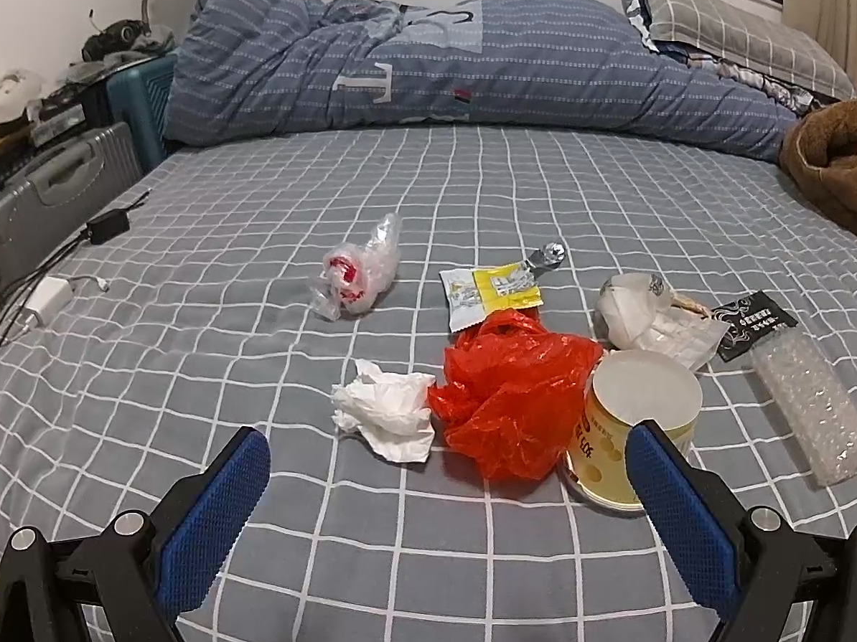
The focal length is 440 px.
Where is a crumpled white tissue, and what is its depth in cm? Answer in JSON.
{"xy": [387, 410], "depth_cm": 26.0}
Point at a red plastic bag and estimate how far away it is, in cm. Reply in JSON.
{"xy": [510, 396], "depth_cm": 22.6}
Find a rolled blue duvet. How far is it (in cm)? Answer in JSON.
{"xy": [486, 64], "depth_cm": 77.7}
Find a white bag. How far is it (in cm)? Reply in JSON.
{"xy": [650, 312], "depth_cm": 31.6}
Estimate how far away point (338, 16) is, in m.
0.885
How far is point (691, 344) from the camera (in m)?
0.295
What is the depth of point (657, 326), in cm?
31.4
